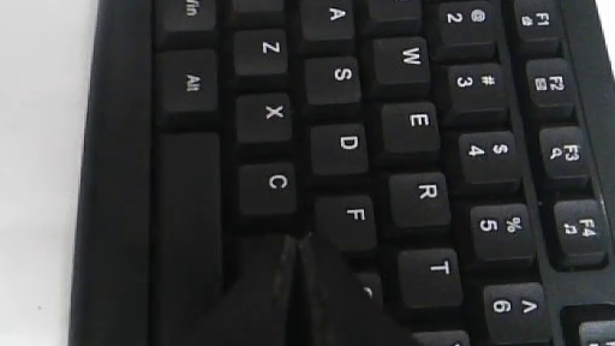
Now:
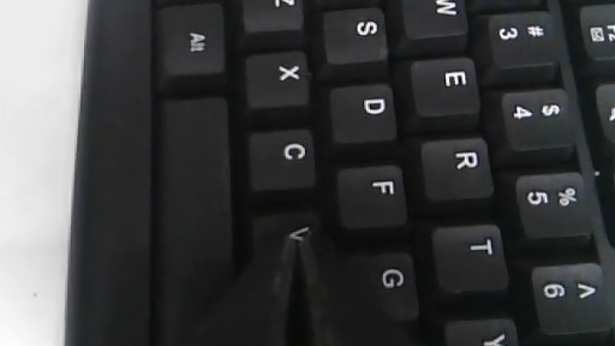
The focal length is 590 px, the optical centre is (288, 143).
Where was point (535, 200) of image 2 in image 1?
[486, 227]
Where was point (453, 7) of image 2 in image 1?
[418, 58]
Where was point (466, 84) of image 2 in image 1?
[428, 125]
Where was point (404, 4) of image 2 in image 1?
[375, 54]
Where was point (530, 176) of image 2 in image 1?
[482, 205]
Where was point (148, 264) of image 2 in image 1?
[146, 281]
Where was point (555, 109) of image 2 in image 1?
[504, 148]
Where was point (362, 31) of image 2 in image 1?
[338, 77]
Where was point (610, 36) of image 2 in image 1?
[552, 86]
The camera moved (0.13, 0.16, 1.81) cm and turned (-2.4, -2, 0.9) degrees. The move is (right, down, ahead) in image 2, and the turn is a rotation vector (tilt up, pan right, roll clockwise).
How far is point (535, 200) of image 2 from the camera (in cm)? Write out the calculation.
Match in image 1: (486, 227)
Lens distortion: small
Without the rotation = (486, 227) rotated by (2.4, 2, -0.9) degrees = (509, 200)
Shift in x = 509 - 535 = -26 px
Pixels from centre = 509 - 288 = 221 px
Depth = (focal length * move right - pixels from centre * move ahead) / shift = (590 * 0.13 - 221 * 1.81) / (-26) = (76.7 - 400.01) / (-26) = -323.31 / (-26) = 12.4 cm
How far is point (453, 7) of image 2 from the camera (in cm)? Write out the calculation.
Match in image 1: (418, 58)
Lens distortion: small
Without the rotation = (418, 58) rotated by (2.4, 2, -0.9) degrees = (439, 30)
Shift in y = 30 - 7 = 23 px
Pixels from centre = 30 - 143 = -113 px
Depth = (focal length * move down - pixels from centre * move ahead) / shift = (590 * 0.16 - (-113) * 1.81) / 23 = (94.4 - (-204.53)) / 23 = 298.93 / 23 = 13.0 cm
